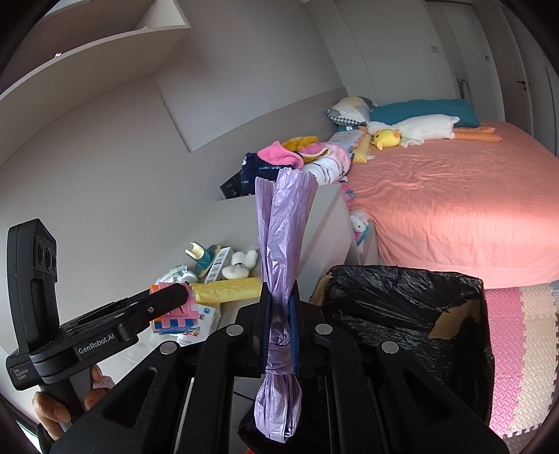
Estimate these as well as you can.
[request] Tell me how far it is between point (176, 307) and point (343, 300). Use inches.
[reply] Approximately 14.4 inches.
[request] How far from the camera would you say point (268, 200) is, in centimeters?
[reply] Approximately 11.7 centimeters.
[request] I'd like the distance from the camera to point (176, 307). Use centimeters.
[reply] Approximately 14.6 centimeters.
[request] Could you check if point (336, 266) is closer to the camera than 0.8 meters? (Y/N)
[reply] Y.
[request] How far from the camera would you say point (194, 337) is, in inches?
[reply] Approximately 10.1 inches.
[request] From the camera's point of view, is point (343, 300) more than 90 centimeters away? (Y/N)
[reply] N.
